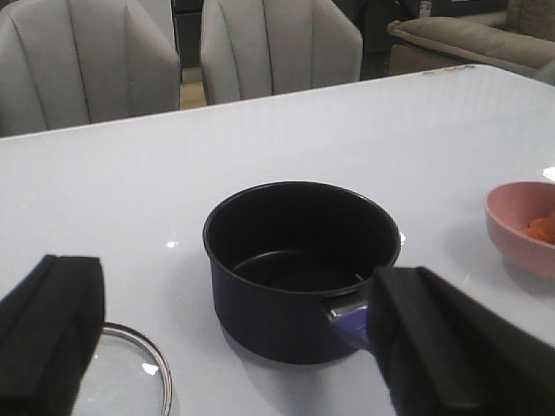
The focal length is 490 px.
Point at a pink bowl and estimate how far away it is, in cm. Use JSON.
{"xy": [516, 202], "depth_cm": 53.9}
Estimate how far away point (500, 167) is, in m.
0.692
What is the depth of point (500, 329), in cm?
8.3
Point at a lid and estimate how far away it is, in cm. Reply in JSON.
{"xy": [124, 396], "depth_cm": 39.5}
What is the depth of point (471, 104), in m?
0.900
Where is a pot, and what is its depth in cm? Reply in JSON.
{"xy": [294, 249], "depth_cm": 52.8}
